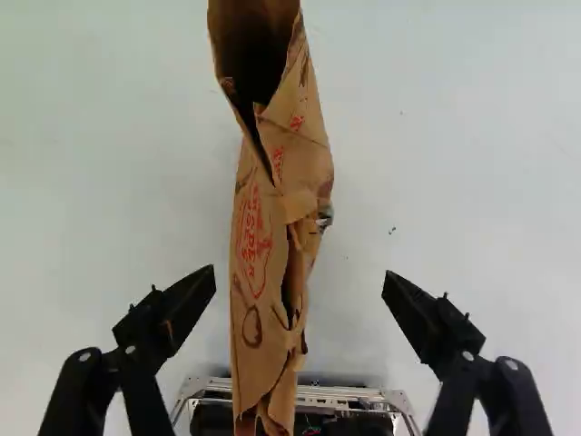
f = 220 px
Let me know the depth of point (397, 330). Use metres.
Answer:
0.569
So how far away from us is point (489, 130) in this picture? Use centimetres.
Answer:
44.5
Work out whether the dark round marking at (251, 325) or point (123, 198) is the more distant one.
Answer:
point (123, 198)
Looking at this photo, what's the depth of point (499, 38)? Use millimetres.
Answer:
401
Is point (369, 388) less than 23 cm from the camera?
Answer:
No.
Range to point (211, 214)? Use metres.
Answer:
0.495
